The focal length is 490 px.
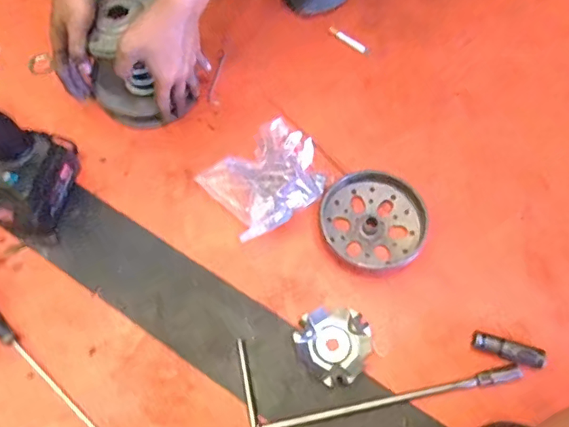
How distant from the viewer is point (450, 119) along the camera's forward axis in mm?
713

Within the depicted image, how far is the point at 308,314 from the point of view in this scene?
0.583m

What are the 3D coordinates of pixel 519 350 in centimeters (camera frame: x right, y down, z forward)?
(26.7, 15.6, 55.8)

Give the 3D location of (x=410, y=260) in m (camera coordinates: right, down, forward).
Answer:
(0.159, 0.059, 0.616)

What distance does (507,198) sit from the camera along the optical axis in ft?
2.178

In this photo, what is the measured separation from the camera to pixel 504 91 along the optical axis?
0.748 meters

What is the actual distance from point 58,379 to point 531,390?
1.747 feet

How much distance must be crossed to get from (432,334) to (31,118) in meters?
0.615

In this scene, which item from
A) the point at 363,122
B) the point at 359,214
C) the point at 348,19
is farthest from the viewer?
the point at 348,19

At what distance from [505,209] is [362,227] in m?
0.196

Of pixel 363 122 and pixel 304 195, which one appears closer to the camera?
pixel 304 195

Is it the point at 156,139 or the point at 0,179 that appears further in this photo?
the point at 156,139

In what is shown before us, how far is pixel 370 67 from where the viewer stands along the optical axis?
76.0 centimetres

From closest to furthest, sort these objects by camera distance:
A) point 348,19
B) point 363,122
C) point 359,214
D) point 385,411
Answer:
point 385,411
point 359,214
point 363,122
point 348,19

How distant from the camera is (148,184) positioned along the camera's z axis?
0.670 metres

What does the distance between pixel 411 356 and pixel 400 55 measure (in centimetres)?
46.6

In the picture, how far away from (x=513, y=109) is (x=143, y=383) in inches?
24.81

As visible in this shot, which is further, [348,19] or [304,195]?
[348,19]

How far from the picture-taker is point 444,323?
58.6 cm

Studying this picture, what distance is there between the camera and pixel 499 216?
0.650m

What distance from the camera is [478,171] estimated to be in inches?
26.63

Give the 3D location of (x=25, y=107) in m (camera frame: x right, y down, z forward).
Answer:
(-0.370, -0.152, 0.701)

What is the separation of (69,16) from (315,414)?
0.548m
